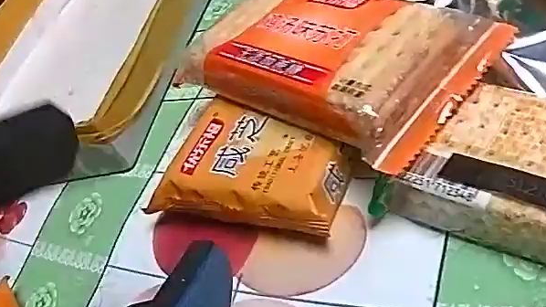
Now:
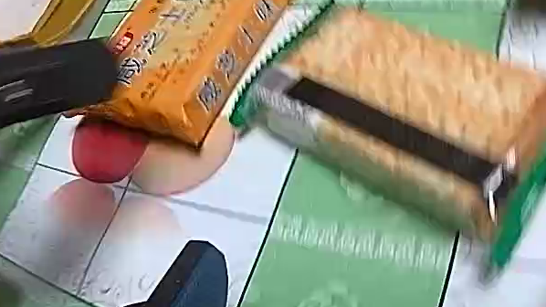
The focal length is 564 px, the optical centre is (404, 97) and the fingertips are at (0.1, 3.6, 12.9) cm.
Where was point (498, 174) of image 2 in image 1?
out of view
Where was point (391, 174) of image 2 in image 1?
out of view
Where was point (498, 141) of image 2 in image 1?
out of view
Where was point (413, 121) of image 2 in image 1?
out of view
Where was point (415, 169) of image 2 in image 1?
out of view
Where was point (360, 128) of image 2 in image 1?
[535, 204]
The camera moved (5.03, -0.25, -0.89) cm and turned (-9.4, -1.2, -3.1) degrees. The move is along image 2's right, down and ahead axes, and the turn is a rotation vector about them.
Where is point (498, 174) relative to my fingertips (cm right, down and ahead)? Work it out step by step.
Same point in image 1: out of view, so can't triangulate
Estimated depth ≈ 13.8 cm
Right of the camera = (x − centre x) × depth ÷ focal length = (498 − 404) × 13.8 ÷ 564 = 2.3 cm
Down from the camera = (y − centre y) × depth ÷ focal length = (174 − 97) × 13.8 ÷ 564 = 1.9 cm
From the fingertips = (right, down, depth) − fingertips = (2.3, 1.9, 13.8) − (0.1, 3.6, 12.9) = (2.2, -1.7, 0.9) cm
Between the fingers? maybe
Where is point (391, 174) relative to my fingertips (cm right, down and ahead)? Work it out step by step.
Same point in image 1: out of view, so can't triangulate
Estimated depth ≈ 15.4 cm
Right of the camera = (x − centre x) × depth ÷ focal length = (391 − 404) × 15.4 ÷ 564 = -0.4 cm
Down from the camera = (y − centre y) × depth ÷ focal length = (174 − 97) × 15.4 ÷ 564 = 2.1 cm
From the fingertips = (right, down, depth) − fingertips = (-0.4, 2.1, 15.4) − (0.1, 3.6, 12.9) = (-0.5, -1.5, 2.5) cm
Between the fingers? no
